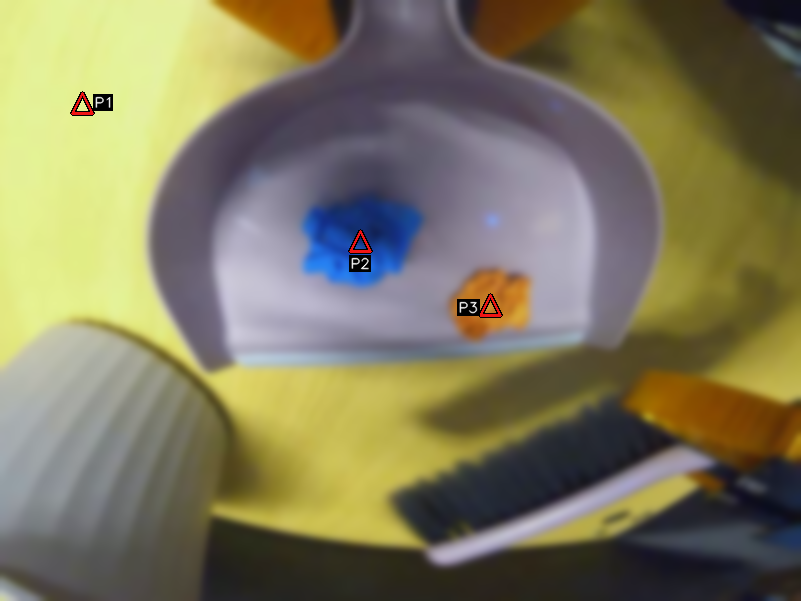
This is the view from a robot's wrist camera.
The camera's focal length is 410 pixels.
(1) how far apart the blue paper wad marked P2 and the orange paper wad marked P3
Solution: 7.2cm
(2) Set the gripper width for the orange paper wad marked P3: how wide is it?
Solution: 4.0cm
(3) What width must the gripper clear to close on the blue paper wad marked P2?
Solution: 4.7cm
